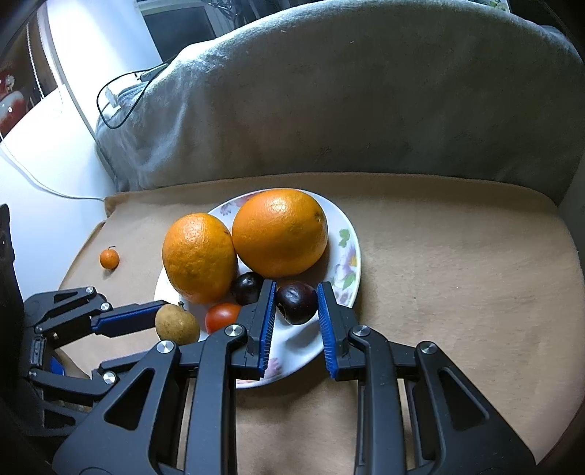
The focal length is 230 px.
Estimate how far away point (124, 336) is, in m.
0.185
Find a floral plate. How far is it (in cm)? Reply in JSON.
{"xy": [347, 248], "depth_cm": 15.3}
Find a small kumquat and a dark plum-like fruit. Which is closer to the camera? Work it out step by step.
Small kumquat: pixel (109, 258), depth ≈ 27.3 cm
Dark plum-like fruit: pixel (295, 302), depth ≈ 11.0 cm
Comparison: 11.0 < 27.3
Closer to the camera: dark plum-like fruit
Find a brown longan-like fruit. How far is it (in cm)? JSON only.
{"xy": [177, 323], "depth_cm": 10.5}
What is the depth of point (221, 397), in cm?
4.8
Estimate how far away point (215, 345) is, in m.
0.069
